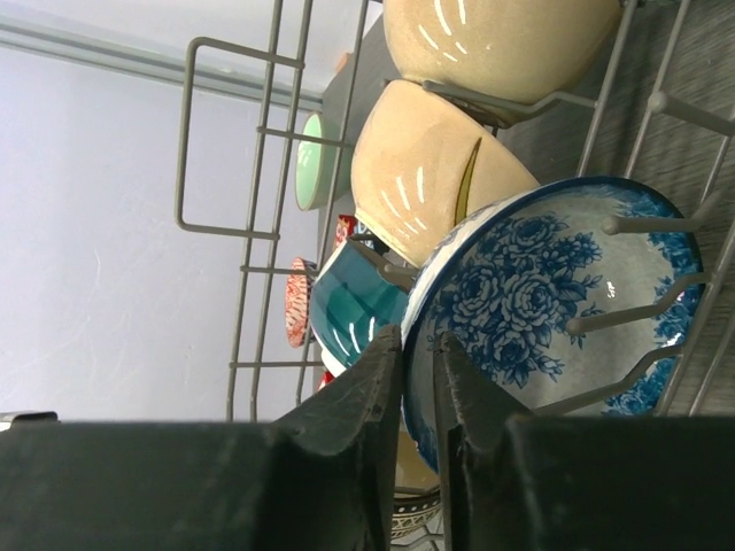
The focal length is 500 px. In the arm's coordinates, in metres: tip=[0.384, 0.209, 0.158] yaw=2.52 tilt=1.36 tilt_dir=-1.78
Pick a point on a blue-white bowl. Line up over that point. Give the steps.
Blue-white bowl: at (525, 269)
Going straight down, the gripper lands at: (637, 354)
Offset right in the image ≈ -0.003 m
Offset up in the image ≈ 0.028 m
Image right, in the arm's axes = (cos(yaw), sin(yaw)) = (cos(2.52), sin(2.52)) = (-0.813, 0.582)
Image up, in the arm's axes = (-sin(yaw), cos(yaw)) = (-0.582, -0.813)
Move = offset right × image right + offset up × image up = -0.003 × (-0.813, 0.582) + 0.028 × (-0.582, -0.813) = (-0.014, -0.025) m
Target = tip + move = (0.384, 0.209) + (-0.014, -0.025) = (0.370, 0.184) m
Length of the move = √((-0.014)² + (-0.025)²) = 0.029 m
Lined up to begin with (within 0.02 m)? 0.029 ≥ 0.02, so no
